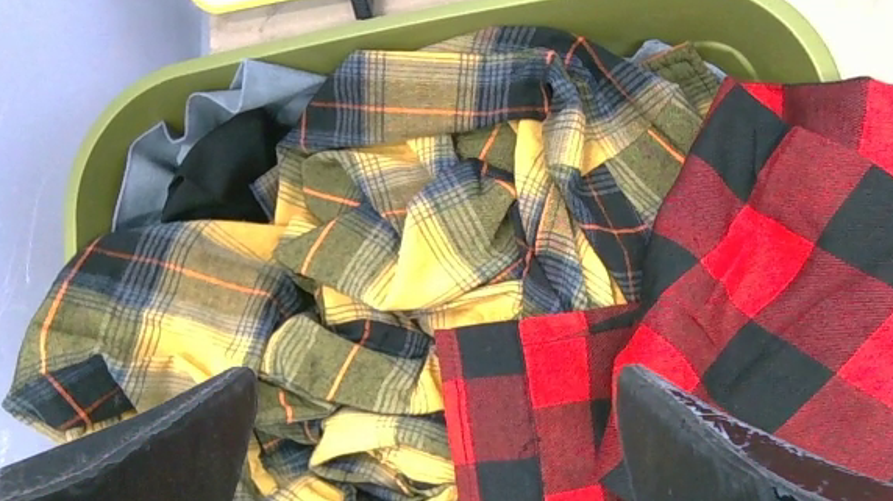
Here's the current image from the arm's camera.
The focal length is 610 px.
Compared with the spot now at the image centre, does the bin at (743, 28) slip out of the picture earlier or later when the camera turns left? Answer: earlier
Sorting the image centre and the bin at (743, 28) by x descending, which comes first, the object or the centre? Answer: the object
